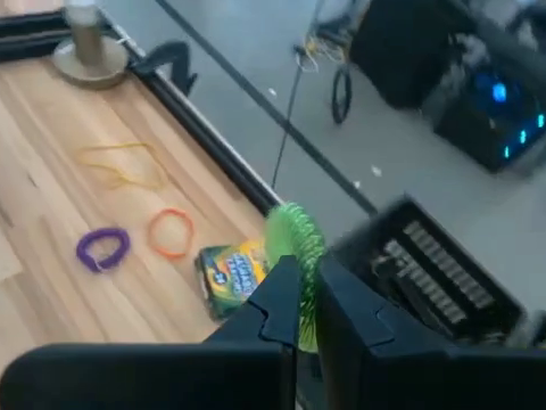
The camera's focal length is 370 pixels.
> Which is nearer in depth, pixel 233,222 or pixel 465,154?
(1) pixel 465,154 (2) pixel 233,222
2
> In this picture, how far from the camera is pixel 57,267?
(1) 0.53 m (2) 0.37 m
2
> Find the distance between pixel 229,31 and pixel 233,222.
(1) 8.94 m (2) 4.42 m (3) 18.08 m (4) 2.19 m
4
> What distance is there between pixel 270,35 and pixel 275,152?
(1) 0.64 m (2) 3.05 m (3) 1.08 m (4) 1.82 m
3
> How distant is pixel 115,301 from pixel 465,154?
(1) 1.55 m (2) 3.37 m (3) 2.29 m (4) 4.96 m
3
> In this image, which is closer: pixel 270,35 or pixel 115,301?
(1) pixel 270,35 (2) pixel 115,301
2
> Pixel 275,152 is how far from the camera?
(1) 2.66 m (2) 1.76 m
2
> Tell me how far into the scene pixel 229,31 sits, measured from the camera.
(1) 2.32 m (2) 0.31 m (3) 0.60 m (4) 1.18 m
1
